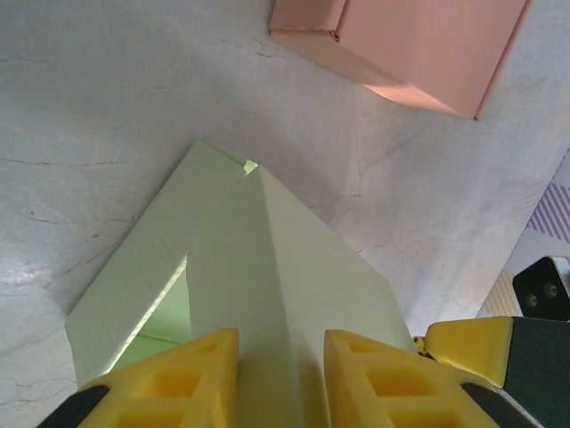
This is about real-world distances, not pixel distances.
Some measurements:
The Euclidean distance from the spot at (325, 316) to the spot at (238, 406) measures 1.6 inches.
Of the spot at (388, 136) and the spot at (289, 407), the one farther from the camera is the spot at (388, 136).
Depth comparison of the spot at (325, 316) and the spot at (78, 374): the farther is the spot at (78, 374).
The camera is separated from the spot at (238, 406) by 3.5 inches.
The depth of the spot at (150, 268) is 5.4 inches.
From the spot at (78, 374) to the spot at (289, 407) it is 3.9 inches.
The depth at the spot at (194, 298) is 4.7 inches.
